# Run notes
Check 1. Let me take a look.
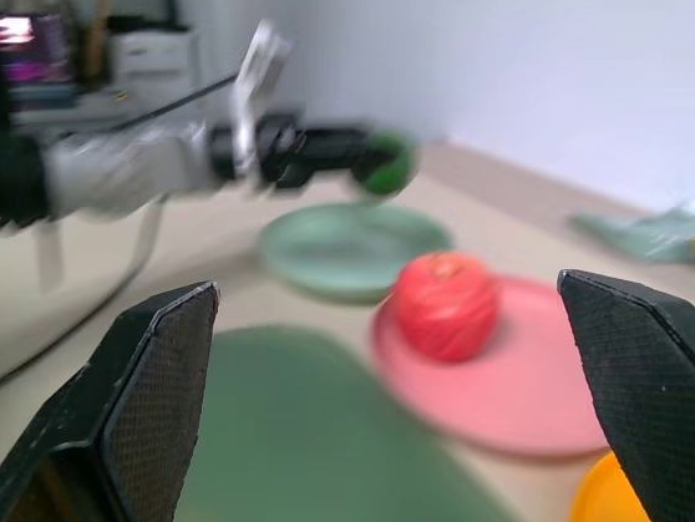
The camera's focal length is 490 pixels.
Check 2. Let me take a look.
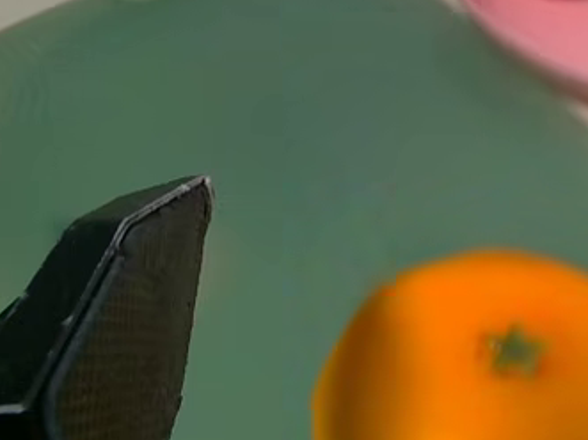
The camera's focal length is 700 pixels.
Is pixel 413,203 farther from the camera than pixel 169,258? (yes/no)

yes

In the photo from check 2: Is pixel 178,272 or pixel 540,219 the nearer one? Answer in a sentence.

The closer one is pixel 178,272.

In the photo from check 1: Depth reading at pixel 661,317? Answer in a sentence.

I'd estimate 73 mm.

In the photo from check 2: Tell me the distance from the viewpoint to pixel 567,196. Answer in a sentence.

It's 220 mm away.

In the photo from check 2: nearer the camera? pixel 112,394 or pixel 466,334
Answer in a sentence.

It's pixel 112,394.

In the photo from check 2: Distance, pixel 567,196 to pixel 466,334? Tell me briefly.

Around 108 mm.

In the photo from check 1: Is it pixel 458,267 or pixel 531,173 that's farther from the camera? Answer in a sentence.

Pixel 531,173, it's more distant.

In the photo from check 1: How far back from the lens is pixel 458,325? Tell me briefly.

Roughly 329 mm.

